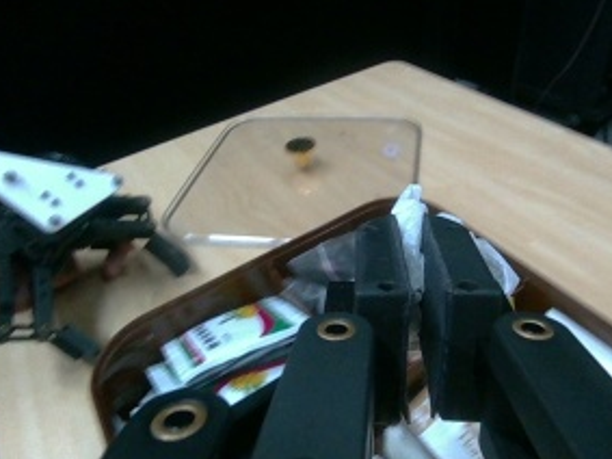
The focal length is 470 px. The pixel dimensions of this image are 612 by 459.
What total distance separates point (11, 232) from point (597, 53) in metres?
1.610

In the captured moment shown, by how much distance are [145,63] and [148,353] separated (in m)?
0.892

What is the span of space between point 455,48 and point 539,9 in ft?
1.014

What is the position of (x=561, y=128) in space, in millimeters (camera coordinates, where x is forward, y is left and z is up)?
(525, -302, 119)

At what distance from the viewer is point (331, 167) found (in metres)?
0.523

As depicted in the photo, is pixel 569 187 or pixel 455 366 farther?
pixel 569 187

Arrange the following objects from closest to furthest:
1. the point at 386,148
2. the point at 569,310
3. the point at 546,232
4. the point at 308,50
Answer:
the point at 569,310 < the point at 546,232 < the point at 386,148 < the point at 308,50

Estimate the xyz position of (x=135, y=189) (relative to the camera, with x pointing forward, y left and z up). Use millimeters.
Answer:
(546, 187, 44)

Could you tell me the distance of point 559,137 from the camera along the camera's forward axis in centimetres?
51.1

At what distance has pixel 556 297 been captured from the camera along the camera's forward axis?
0.888 ft

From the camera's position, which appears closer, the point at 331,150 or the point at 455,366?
the point at 455,366

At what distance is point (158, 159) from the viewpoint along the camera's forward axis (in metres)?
0.590

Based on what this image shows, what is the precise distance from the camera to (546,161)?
18.86 inches

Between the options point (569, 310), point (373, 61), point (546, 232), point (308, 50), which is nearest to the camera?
point (569, 310)

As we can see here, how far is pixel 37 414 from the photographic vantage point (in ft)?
1.108

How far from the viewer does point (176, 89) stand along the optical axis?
111.7 centimetres

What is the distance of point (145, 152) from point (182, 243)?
202 mm

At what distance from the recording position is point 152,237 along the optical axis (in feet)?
1.330

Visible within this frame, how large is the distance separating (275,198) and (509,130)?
28.7cm

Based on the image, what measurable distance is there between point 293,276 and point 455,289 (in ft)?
0.875

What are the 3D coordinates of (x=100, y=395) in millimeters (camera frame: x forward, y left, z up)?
(273, 113, -92)

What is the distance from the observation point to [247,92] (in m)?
1.235

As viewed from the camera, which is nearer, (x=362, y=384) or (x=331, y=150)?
(x=362, y=384)
